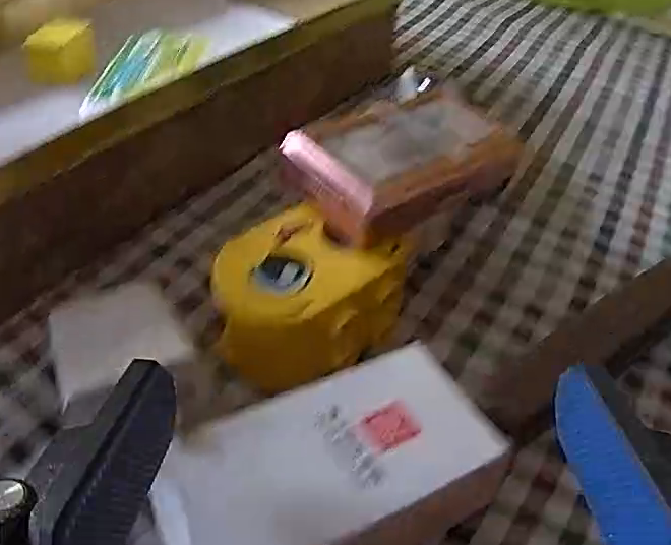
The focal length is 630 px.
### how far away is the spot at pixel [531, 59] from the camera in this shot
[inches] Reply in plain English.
Its depth is about 14.1 inches.

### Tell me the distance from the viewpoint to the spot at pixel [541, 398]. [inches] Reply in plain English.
Maybe 6.0 inches.

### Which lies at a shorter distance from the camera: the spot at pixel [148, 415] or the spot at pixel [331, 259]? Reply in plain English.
The spot at pixel [148, 415].

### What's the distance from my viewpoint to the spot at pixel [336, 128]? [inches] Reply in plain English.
Around 7.6 inches.

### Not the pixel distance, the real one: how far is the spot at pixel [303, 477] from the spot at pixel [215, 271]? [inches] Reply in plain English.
About 2.6 inches apart.

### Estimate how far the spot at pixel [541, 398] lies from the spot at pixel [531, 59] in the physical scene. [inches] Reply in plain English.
Around 10.7 inches.

